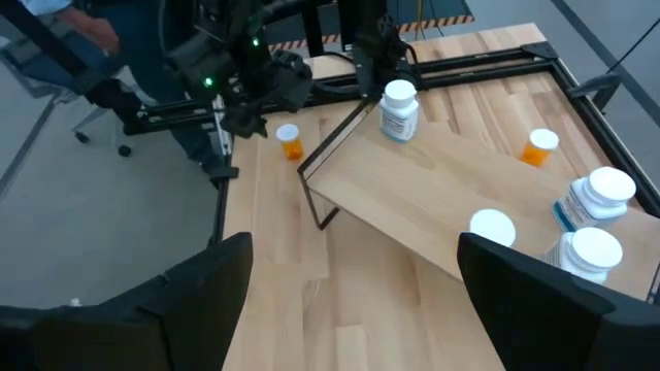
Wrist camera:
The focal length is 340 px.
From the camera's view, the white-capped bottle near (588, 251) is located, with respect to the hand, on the right.
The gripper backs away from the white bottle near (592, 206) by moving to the left.
